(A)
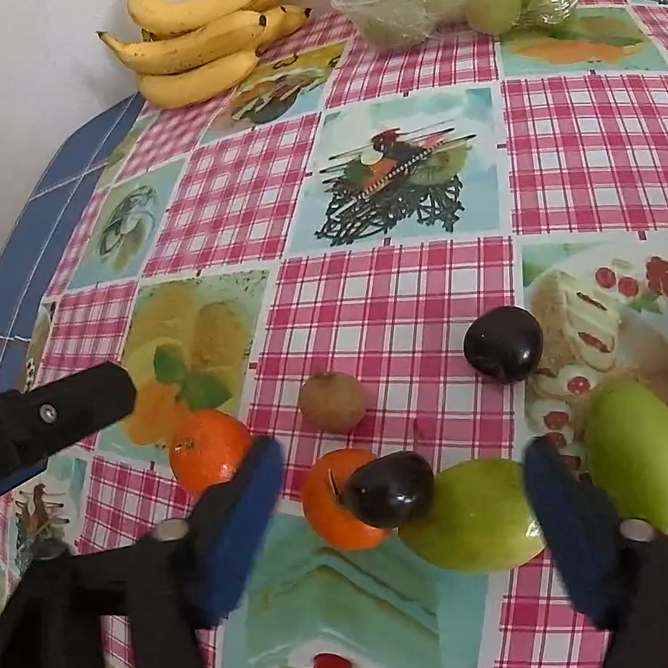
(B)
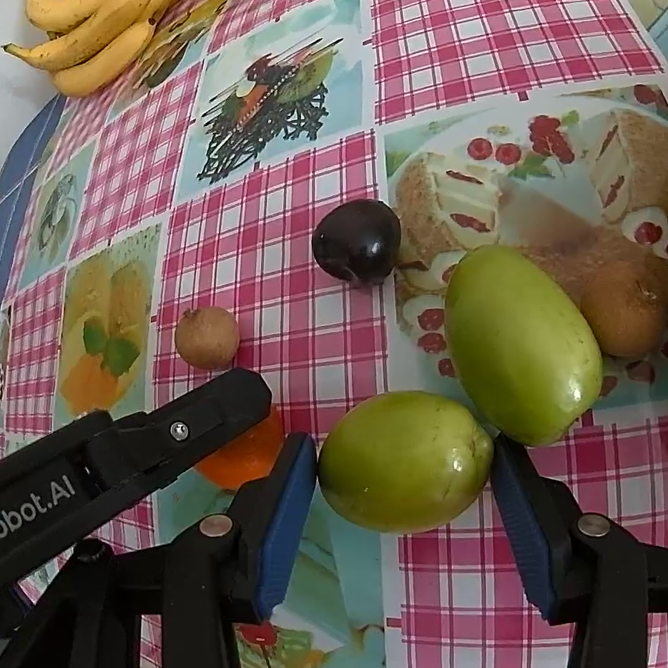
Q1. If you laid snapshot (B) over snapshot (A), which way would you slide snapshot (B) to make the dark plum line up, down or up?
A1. down

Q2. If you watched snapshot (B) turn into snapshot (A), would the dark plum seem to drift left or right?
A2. right

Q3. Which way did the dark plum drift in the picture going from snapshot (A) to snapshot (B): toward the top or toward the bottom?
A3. toward the top

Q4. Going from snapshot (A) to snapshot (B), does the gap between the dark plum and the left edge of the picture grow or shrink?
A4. shrink

